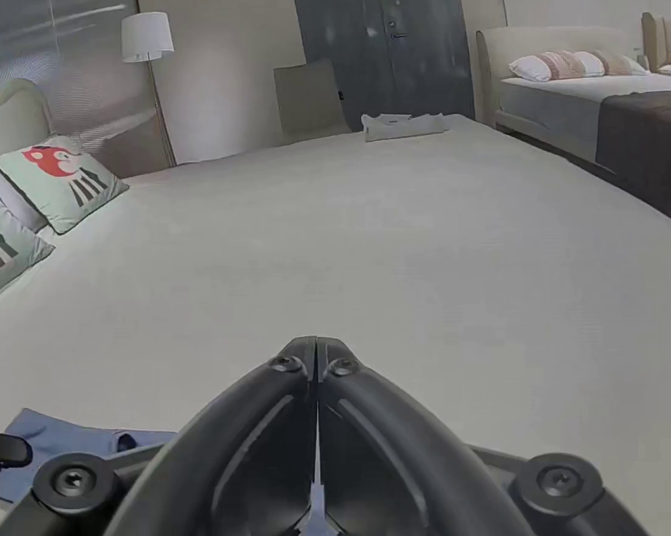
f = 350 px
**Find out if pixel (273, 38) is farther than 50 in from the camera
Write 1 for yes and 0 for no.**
1

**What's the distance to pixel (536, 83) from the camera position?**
about 2.047 m

